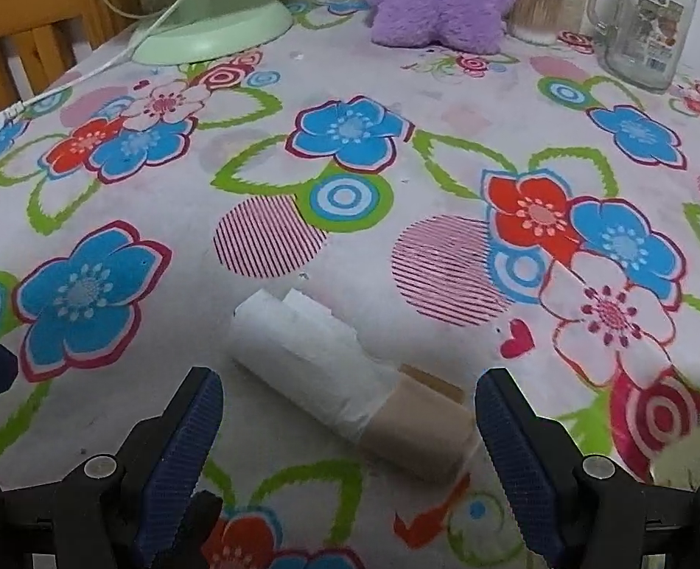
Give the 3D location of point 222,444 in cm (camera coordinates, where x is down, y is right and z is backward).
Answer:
(5.7, -4.4, -14.9)

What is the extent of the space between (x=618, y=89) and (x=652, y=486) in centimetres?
38.4

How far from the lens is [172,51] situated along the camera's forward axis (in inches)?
13.71

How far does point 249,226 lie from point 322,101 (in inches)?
5.11

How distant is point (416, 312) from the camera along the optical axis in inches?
7.27

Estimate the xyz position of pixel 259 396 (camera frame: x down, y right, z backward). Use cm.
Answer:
(4.1, -3.3, -16.1)

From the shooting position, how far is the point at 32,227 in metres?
0.220

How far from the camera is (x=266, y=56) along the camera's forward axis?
0.353 m

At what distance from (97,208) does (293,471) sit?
18.4 cm

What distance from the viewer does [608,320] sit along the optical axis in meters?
0.178

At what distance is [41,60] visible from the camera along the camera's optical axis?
507mm

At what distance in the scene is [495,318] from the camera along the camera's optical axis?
0.181 meters

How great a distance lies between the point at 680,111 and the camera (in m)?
0.317

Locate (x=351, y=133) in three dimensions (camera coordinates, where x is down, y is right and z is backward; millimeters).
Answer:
(-92, 1, -268)

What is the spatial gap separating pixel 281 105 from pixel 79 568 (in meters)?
0.295

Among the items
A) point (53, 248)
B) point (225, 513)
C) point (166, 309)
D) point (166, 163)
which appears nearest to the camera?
point (225, 513)

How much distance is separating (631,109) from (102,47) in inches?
21.34

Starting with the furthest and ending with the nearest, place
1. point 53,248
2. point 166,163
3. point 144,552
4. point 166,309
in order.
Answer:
point 166,163 → point 53,248 → point 166,309 → point 144,552

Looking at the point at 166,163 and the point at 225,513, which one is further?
the point at 166,163

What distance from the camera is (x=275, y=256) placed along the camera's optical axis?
203 millimetres

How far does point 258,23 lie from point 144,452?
1.327ft

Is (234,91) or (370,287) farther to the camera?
(234,91)

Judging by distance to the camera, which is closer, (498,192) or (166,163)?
(498,192)
